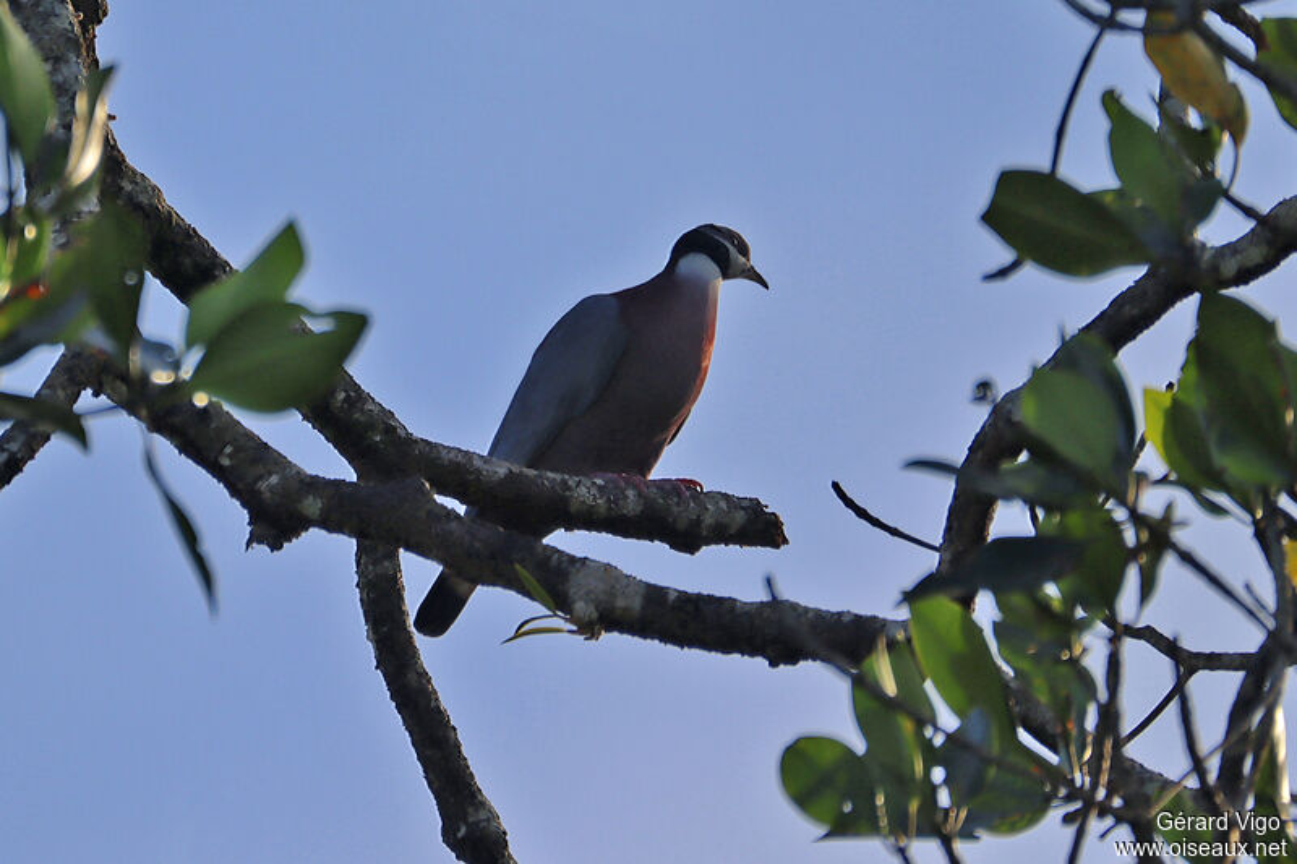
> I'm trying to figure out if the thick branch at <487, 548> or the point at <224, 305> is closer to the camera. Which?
The point at <224, 305>
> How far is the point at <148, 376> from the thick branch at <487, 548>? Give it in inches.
20.6 inches
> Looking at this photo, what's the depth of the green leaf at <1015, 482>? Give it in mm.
1360 millimetres
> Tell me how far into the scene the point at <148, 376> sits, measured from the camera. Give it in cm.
136.0 centimetres
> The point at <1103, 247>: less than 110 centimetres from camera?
No
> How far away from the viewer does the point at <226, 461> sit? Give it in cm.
192.7 centimetres
